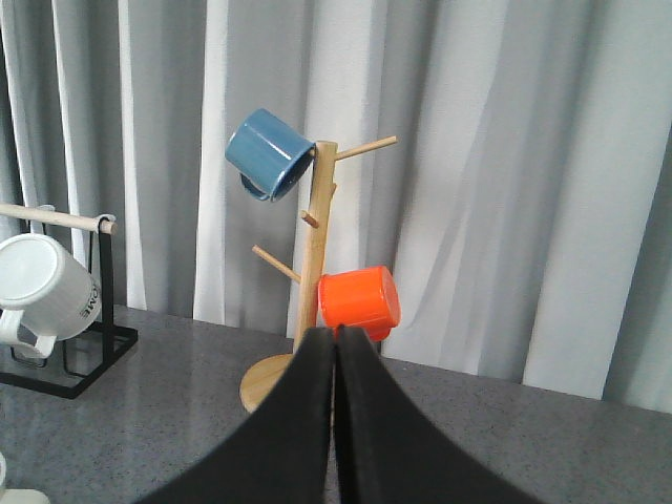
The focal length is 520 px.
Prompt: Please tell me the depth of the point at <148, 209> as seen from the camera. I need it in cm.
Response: about 69.7 centimeters

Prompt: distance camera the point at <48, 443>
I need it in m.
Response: about 0.486 meters

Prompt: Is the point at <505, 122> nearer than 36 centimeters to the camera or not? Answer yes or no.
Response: no

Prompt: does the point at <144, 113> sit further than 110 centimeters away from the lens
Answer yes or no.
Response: no

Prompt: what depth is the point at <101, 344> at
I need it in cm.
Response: about 63.0 centimeters

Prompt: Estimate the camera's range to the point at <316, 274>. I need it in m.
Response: about 0.557 meters

